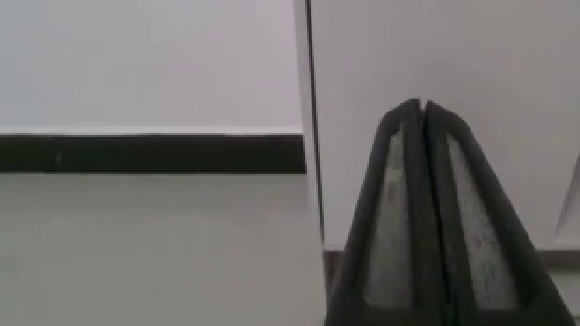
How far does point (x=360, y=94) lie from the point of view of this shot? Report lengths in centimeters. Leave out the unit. 54.0
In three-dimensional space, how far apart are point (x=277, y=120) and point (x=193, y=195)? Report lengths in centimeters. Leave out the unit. 17.9
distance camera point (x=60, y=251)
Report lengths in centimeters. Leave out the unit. 94.2
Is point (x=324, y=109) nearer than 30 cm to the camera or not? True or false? False
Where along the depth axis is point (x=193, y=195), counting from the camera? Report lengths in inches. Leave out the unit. 39.1
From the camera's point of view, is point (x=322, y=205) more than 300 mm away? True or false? True
